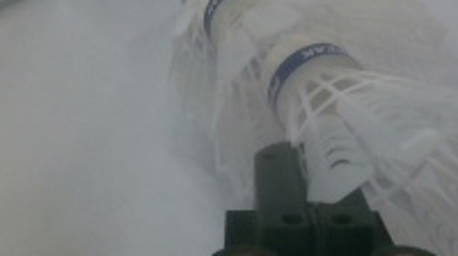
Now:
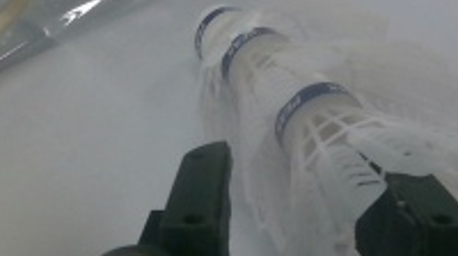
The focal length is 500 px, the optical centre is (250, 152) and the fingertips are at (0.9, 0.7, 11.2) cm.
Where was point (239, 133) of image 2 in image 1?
[221, 91]
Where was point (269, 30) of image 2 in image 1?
out of view
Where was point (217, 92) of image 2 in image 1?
[199, 45]
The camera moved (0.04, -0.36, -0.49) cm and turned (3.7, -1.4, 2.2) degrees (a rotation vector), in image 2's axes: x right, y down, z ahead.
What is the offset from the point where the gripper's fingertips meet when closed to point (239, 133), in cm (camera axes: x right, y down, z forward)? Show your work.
Match in image 1: (221, 91)
Lens distortion: small
With the camera's turn undone = (221, 91) rotated by (-3.7, 1.4, -2.2) degrees = (232, 125)
Disparity in y = 125 − 133 = -8 px, too small to triangulate
Estimated depth ≈ 16.1 cm
Right of the camera = (x − centre x) × depth ÷ focal length = (239 − 250) × 16.1 ÷ 500 = -0.4 cm
Down from the camera = (y − centre y) × depth ÷ focal length = (133 − 152) × 16.1 ÷ 500 = -0.6 cm
From the fingertips = (right, down, depth) − fingertips = (-0.4, -0.6, 16.1) − (0.9, 0.7, 11.2) = (-1.3, -1.3, 4.9) cm
Between the fingers? no
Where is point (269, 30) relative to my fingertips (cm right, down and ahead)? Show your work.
Match in image 1: out of view, so can't triangulate
Estimated depth ≈ 17.2 cm
Right of the camera = (x − centre x) × depth ÷ focal length = (269 − 250) × 17.2 ÷ 500 = 0.7 cm
Down from the camera = (y − centre y) × depth ÷ focal length = (30 − 152) × 17.2 ÷ 500 = -4.2 cm
From the fingertips = (right, down, depth) − fingertips = (0.7, -4.2, 17.2) − (0.9, 0.7, 11.2) = (-0.2, -4.9, 6.0) cm
Between the fingers? no
